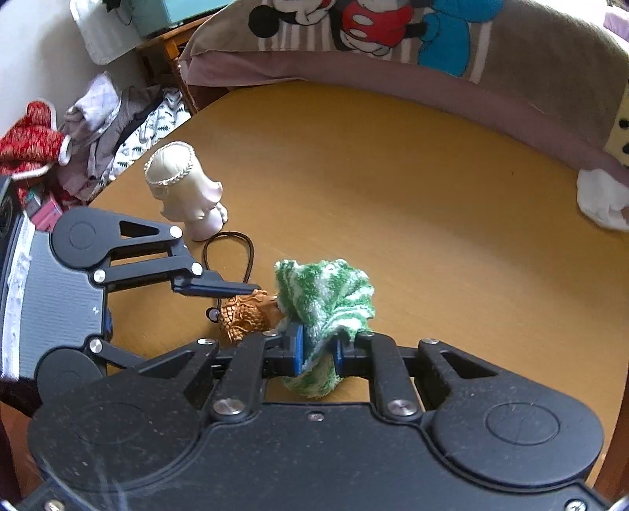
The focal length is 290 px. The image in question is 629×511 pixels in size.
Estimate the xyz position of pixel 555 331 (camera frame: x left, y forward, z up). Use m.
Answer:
(-0.178, 0.159, -0.058)

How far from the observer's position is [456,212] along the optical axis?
0.762ft

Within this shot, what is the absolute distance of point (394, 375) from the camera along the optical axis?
0.230 ft

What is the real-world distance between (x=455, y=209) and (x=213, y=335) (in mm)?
223

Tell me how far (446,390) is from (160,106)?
3.678 feet

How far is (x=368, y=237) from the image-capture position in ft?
0.751

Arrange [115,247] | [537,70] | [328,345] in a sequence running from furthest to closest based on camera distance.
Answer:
[537,70] > [115,247] > [328,345]

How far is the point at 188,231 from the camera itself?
0.791 ft

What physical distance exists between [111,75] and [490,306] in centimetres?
132.8

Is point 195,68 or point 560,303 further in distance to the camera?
point 195,68

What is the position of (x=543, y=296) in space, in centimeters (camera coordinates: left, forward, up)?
(-17.6, 17.7, -3.4)

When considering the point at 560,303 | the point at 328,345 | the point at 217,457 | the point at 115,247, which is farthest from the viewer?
the point at 560,303

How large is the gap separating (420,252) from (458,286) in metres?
0.040

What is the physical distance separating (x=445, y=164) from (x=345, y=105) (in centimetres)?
16.4

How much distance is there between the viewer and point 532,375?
0.146m

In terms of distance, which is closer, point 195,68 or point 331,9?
point 331,9

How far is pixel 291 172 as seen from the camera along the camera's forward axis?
0.932 ft

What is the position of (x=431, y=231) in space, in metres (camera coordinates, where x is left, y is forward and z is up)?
(-0.092, 0.225, 0.018)

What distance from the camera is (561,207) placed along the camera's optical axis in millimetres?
220

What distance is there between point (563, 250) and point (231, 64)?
0.523m

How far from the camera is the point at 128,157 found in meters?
0.743

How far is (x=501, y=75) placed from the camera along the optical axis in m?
0.233
